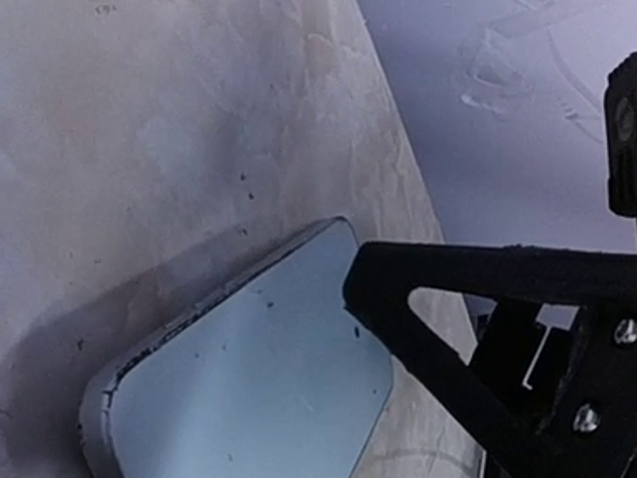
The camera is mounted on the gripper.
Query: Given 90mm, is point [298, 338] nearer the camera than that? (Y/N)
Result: N
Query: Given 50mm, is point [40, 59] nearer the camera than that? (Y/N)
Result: N
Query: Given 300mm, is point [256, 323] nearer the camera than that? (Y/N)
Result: Y
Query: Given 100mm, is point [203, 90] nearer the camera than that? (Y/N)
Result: N
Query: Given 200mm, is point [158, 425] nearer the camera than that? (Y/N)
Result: Y
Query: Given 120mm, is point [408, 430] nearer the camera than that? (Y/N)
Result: N
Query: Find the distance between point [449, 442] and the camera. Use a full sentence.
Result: Measured from the camera, point [449, 442] is 309mm away.
